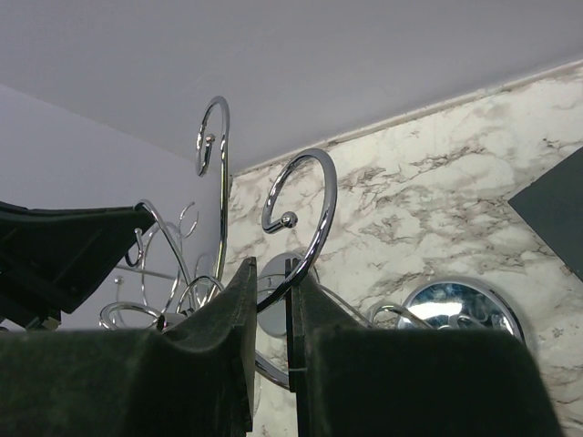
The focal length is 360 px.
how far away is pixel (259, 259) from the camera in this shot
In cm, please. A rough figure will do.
approximately 71 cm

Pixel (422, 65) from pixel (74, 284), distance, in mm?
approximately 454 mm

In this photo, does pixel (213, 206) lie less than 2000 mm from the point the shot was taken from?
yes

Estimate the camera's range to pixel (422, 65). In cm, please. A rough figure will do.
approximately 46 cm

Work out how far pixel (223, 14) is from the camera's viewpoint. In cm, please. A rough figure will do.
approximately 43 cm

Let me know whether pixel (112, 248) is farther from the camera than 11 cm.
yes

